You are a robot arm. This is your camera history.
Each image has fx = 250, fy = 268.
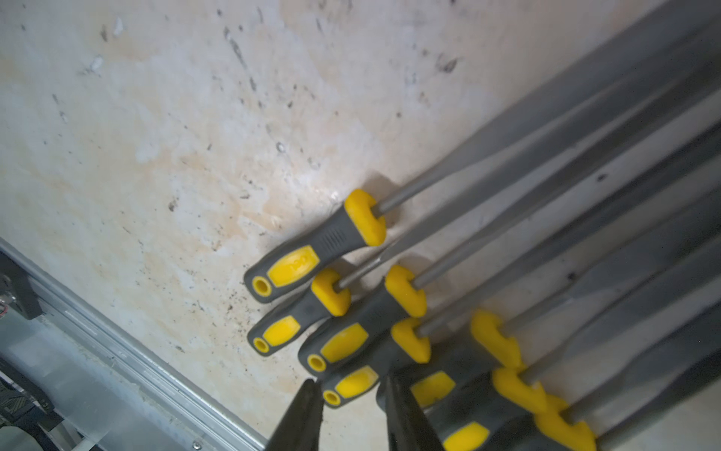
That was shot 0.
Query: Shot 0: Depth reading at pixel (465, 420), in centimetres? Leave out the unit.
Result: 8
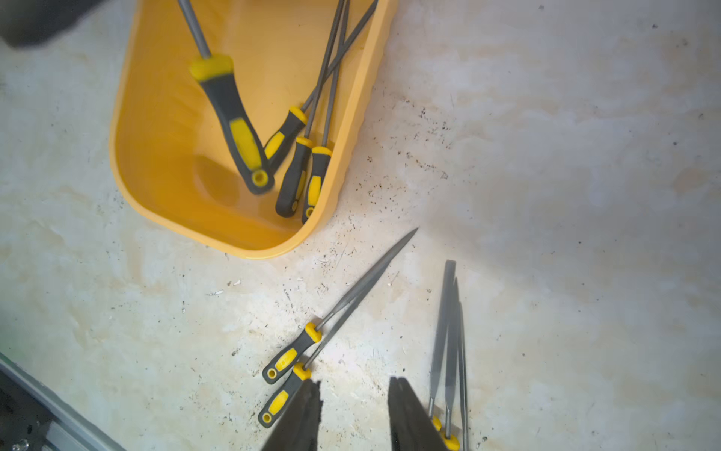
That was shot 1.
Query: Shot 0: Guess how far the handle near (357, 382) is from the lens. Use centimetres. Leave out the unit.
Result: 9
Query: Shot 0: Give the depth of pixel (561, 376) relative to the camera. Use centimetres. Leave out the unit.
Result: 8
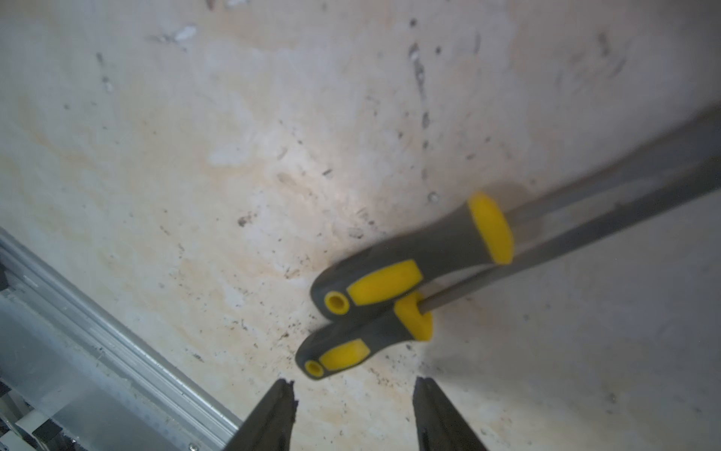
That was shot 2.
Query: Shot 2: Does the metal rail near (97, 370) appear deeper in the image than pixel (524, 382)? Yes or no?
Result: yes
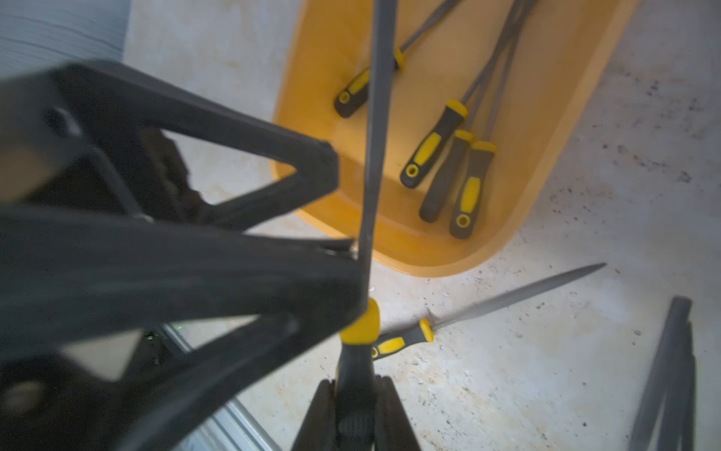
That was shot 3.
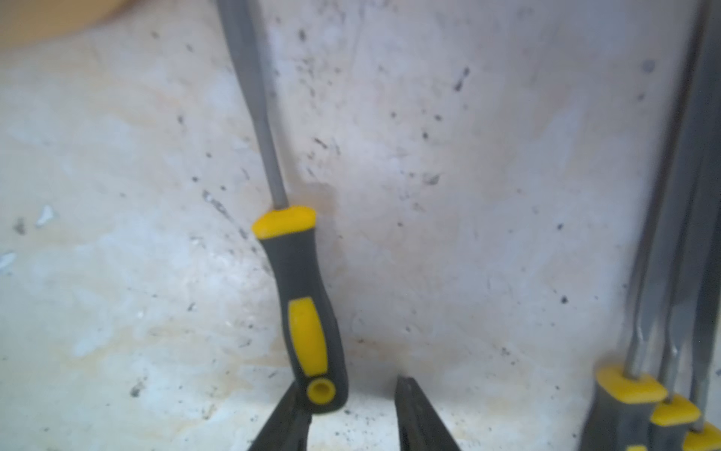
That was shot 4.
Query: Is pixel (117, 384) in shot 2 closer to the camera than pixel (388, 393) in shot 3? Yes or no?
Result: no
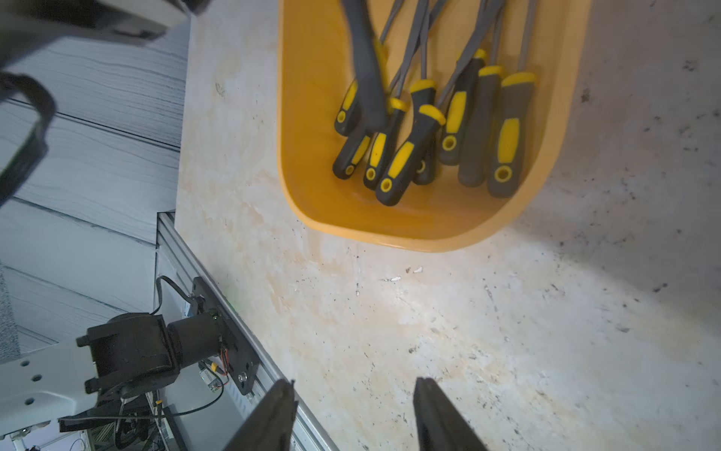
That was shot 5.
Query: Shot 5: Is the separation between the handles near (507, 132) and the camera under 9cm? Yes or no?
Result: no
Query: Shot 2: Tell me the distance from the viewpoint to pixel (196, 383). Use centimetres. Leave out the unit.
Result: 18
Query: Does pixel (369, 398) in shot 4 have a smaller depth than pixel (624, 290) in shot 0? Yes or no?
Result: no
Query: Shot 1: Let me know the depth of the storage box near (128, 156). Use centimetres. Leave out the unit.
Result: 19
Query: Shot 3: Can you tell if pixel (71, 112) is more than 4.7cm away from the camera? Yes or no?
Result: yes
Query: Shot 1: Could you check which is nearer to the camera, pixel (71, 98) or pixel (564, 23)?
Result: pixel (564, 23)
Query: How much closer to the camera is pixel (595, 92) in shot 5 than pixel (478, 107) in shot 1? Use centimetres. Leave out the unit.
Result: 6
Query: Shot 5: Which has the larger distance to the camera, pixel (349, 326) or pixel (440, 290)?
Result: pixel (349, 326)
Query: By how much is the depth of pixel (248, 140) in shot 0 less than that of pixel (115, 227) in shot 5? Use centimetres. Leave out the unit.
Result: 46
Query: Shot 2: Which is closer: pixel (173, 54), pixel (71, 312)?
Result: pixel (173, 54)
